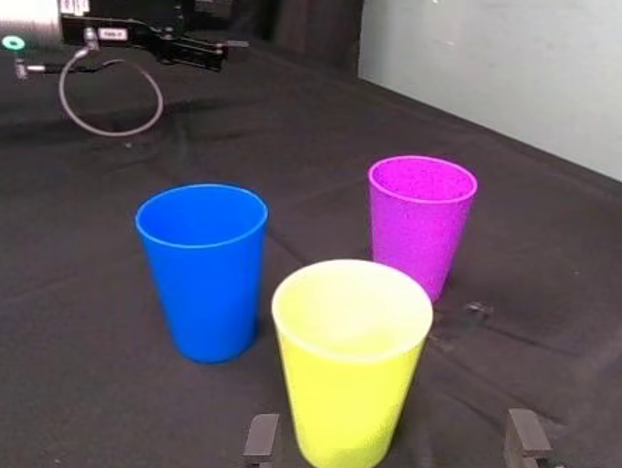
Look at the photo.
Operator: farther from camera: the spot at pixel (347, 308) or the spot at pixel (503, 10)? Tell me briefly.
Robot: The spot at pixel (503, 10) is further.
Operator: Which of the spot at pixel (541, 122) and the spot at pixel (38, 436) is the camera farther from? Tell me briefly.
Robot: Looks like the spot at pixel (541, 122).
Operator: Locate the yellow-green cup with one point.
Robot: (349, 365)
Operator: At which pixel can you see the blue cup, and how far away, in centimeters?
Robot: (204, 270), 26.5 centimetres
